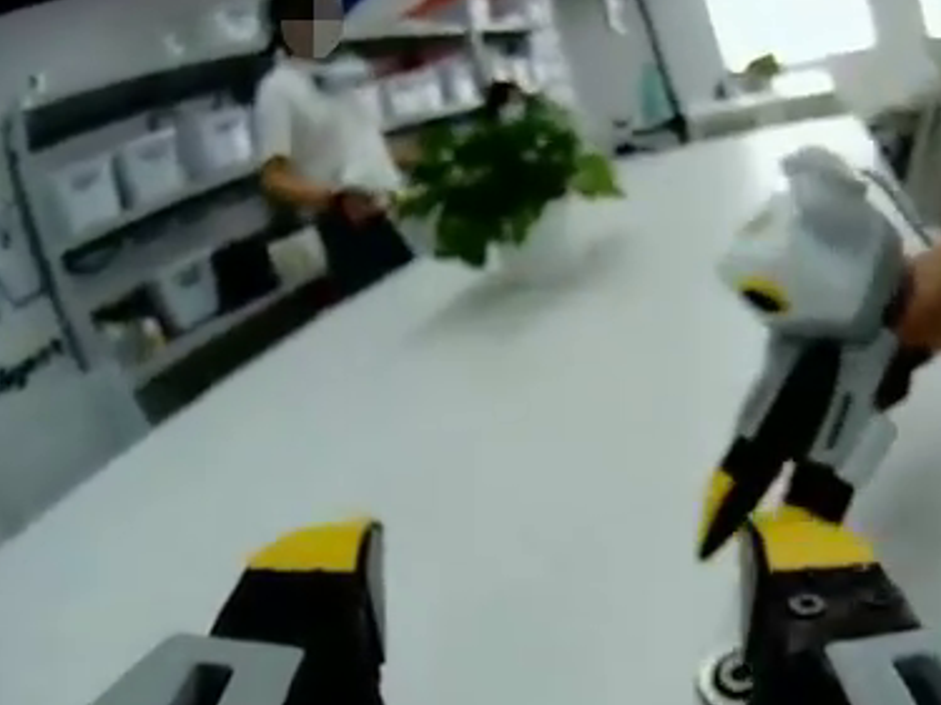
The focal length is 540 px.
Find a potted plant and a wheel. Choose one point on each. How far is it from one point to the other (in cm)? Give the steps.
Potted plant: pixel (510, 174), depth ≈ 78.6 cm
Wheel: pixel (726, 678), depth ≈ 18.4 cm
Gap in the image plane ≈ 36.3 cm
Depth gap = 78.6 - 18.4 = 60.2 cm
Total distance = √(gap in the image plane² + depth gap²) = √(36.3² + 60.2²) = 70.3 cm
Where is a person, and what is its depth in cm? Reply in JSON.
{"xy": [319, 139], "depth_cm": 147.1}
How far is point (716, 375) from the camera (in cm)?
47.4
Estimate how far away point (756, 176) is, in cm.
114.1
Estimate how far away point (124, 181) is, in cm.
152.4
